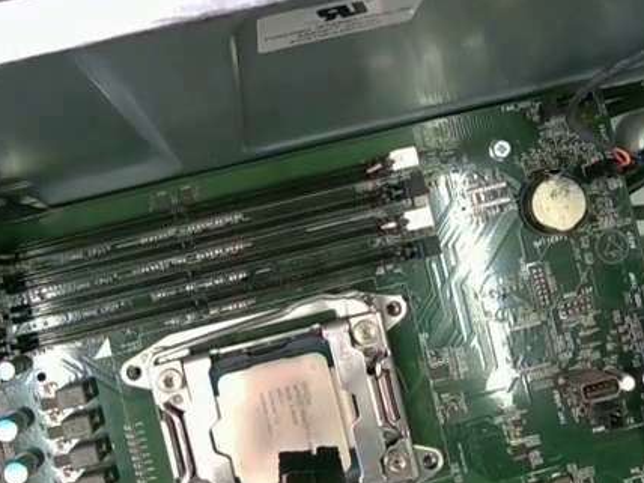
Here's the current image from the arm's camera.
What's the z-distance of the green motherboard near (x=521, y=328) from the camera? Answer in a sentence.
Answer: Looking through the camera, the green motherboard near (x=521, y=328) is about 222 millimeters away.
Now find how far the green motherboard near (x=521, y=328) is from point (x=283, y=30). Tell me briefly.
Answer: Straight-line distance, point (x=283, y=30) to the green motherboard near (x=521, y=328): 157 millimeters.
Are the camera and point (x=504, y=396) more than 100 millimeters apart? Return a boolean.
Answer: true
